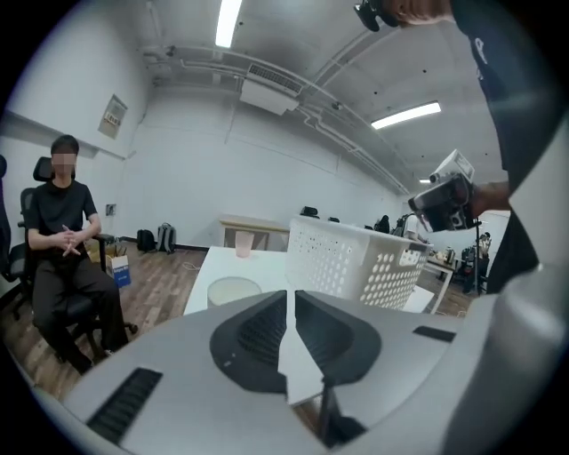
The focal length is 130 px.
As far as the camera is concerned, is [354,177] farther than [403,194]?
No

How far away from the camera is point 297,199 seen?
291.3 centimetres

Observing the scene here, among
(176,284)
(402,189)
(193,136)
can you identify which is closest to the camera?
(176,284)

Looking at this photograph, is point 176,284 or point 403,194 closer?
point 176,284

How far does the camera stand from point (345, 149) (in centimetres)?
322.8

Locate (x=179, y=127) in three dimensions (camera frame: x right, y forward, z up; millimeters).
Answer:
(-1942, 1678, 1791)

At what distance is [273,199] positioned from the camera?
2700mm

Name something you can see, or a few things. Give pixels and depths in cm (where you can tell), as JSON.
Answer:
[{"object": "white perforated basket", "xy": [356, 259], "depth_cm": 15.9}, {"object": "person", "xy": [62, 258]}, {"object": "pale cream cup", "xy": [234, 290]}, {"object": "pink cup", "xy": [243, 243], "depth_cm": 52.5}]

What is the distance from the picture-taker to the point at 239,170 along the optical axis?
232.5cm

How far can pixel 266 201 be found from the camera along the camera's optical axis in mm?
2647

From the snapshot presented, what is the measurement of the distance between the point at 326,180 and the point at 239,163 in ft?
6.715

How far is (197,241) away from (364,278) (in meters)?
2.735

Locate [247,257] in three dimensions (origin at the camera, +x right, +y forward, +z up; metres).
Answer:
(-0.171, 0.558, -0.131)

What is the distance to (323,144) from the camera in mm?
2931

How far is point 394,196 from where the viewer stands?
4.703m

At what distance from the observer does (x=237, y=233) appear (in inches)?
20.96

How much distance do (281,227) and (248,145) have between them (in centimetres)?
174.9

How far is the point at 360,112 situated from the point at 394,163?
8.235 feet
